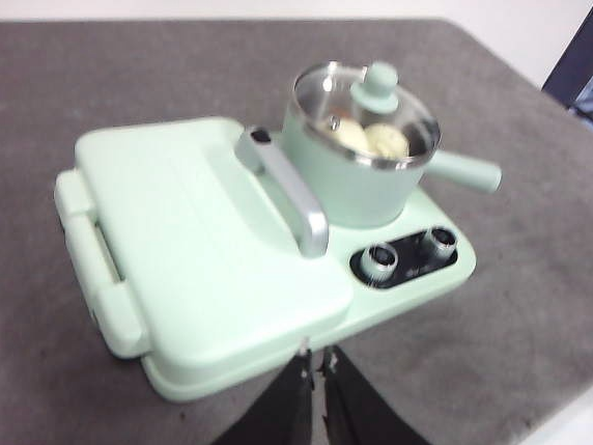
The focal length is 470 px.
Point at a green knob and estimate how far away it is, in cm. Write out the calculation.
Pixel: (372, 93)
Endpoints: (374, 62), (374, 112)
Apparent size = 112 − 62 = 50 px
Actual size ≈ 4.8 cm
Distance = focal length × actual size ÷ apparent size = 470 × 4.8 ÷ 50 = 45.1 cm
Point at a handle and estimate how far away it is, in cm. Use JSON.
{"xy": [257, 150], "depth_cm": 41.6}
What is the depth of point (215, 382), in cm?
34.8
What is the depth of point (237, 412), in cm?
39.0
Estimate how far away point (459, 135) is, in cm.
78.6
